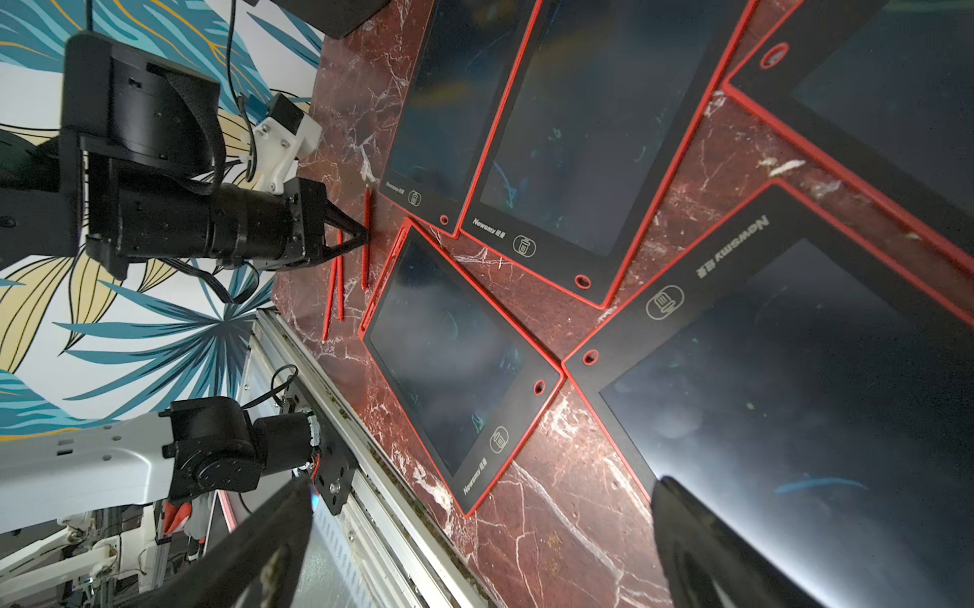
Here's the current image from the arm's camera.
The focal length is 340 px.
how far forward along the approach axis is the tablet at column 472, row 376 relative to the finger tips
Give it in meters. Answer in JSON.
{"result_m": 0.160}

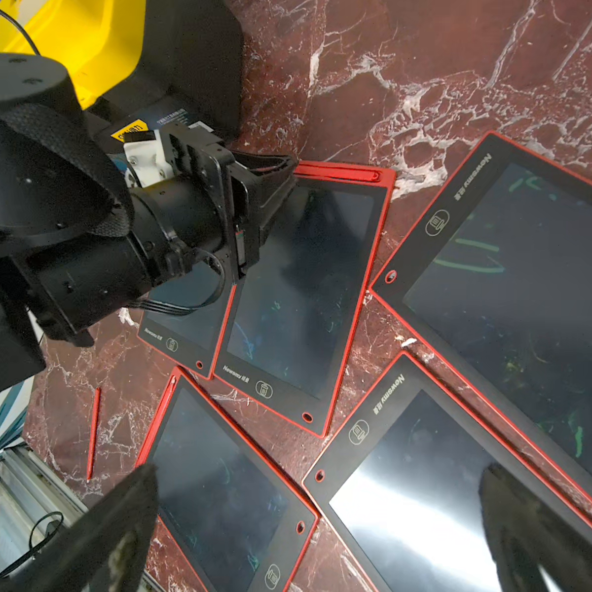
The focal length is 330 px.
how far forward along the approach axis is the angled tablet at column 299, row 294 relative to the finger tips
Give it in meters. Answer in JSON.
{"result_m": 0.217}

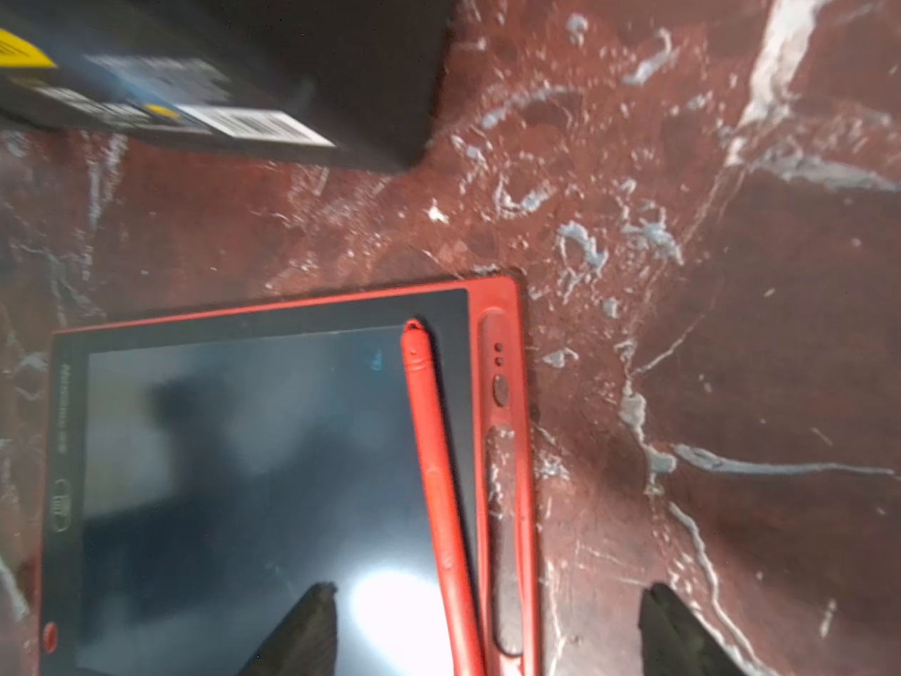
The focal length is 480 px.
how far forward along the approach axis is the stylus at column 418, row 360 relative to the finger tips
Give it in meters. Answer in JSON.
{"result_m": 0.067}

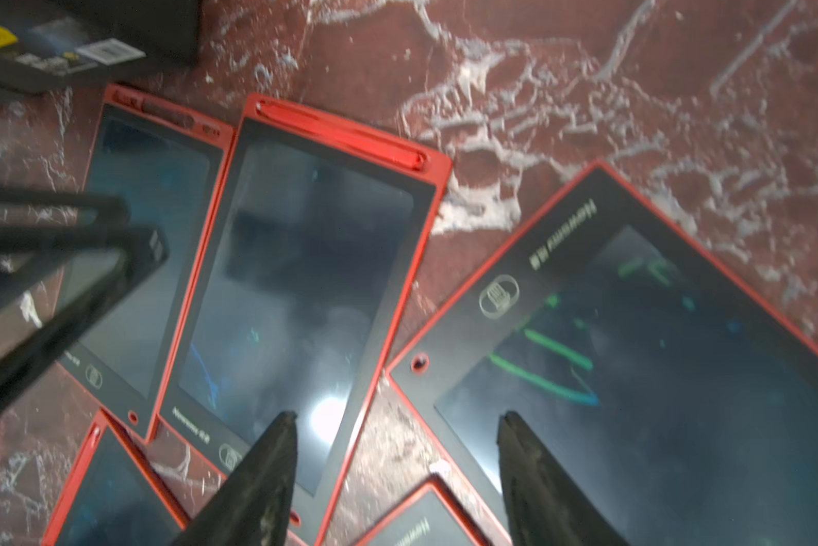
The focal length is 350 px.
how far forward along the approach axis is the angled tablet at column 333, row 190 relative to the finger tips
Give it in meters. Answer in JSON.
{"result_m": 0.130}

